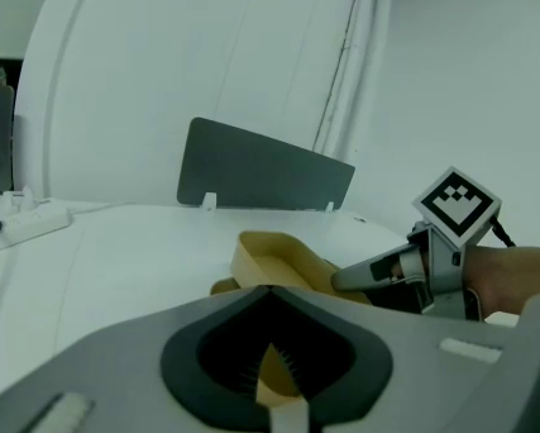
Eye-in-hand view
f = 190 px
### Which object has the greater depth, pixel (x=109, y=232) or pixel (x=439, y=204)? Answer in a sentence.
Pixel (x=109, y=232) lies farther out.

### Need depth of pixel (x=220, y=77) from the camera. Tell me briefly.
About 48.7 centimetres.

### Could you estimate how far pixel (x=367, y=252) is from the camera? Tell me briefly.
59.6 centimetres from the camera.

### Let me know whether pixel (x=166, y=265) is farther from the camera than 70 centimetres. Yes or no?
No.

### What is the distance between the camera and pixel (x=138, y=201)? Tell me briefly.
Maybe 51.2 centimetres.

